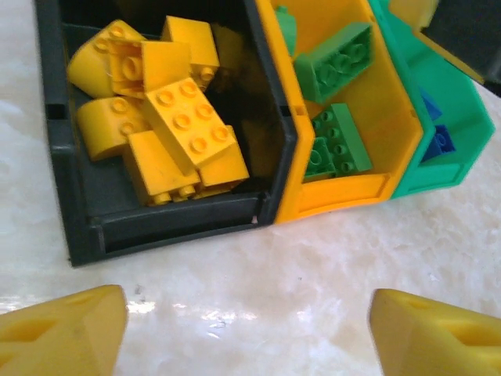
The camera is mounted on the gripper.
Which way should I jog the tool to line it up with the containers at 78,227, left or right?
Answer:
Left, as far as I can tell.
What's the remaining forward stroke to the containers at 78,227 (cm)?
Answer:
Approx. 5.0 centimeters.
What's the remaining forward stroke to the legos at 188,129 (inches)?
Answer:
4.0 inches or so.
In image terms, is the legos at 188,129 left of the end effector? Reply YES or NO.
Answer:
YES
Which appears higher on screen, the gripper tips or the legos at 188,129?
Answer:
The legos at 188,129 is higher in the photo.
